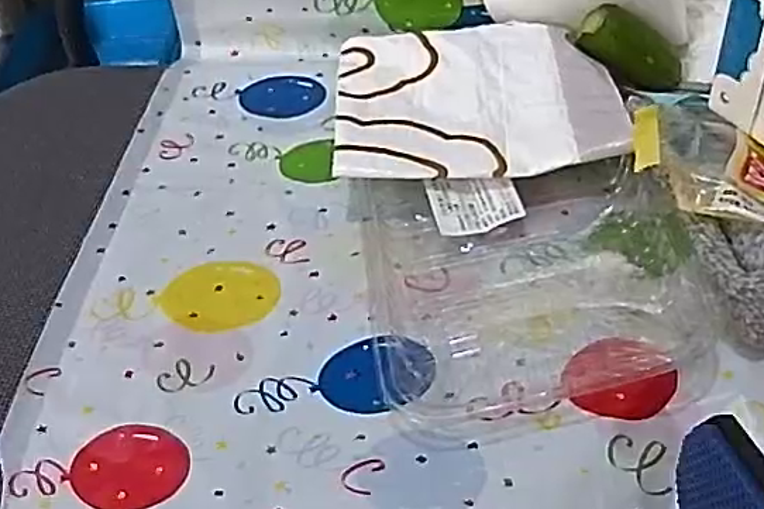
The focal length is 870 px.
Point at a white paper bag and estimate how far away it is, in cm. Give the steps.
Pixel: (464, 109)
Edges: (336, 103), (622, 99)
Span in the image = sqrt((622 - 336)^2 + (103 - 99)^2) = 286 px
Real span ≈ 13.9 cm
Distance from the camera = focal length * real span / span in the image = 870 * 13.9 / 286 = 42.3 cm
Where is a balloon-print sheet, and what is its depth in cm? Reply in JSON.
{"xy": [464, 497], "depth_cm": 28.6}
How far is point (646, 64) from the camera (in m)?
0.437
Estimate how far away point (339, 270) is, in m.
0.383
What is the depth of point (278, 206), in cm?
42.4
